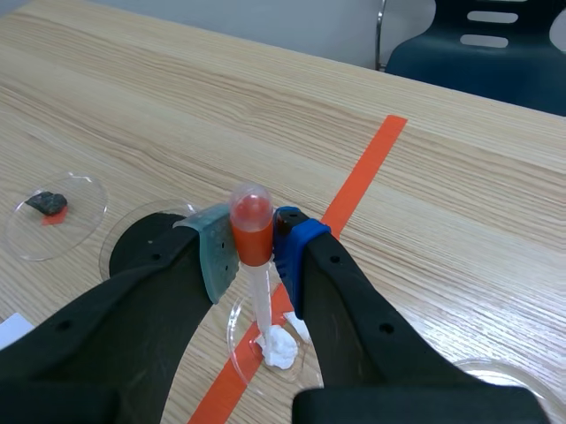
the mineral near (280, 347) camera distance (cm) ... 21.3
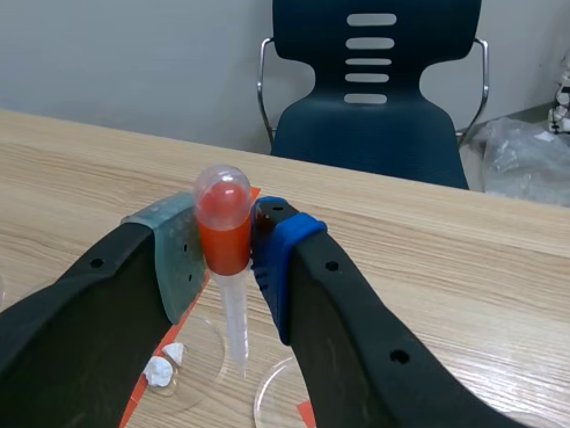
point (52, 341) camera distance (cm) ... 6.7
